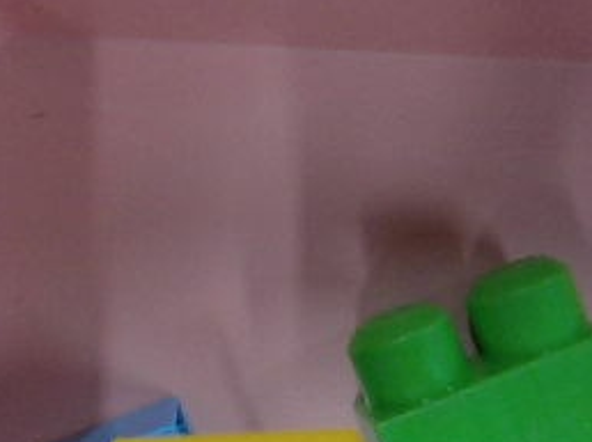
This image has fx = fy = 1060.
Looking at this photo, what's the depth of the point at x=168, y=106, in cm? 27 cm.
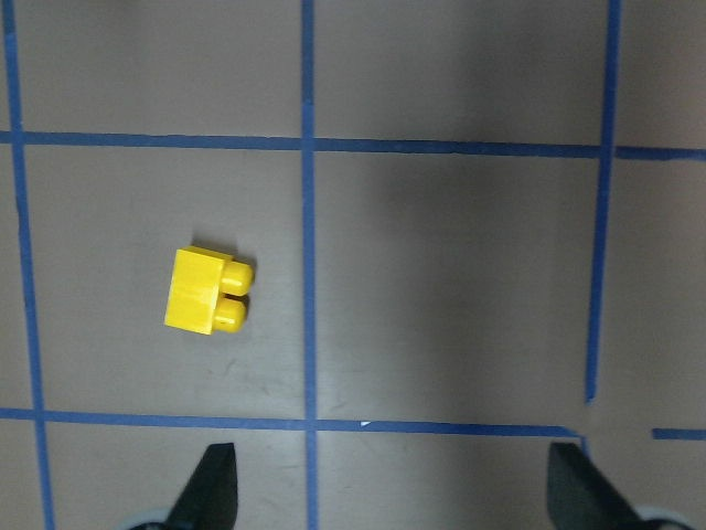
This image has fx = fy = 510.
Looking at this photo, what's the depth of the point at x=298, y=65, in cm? 41 cm.
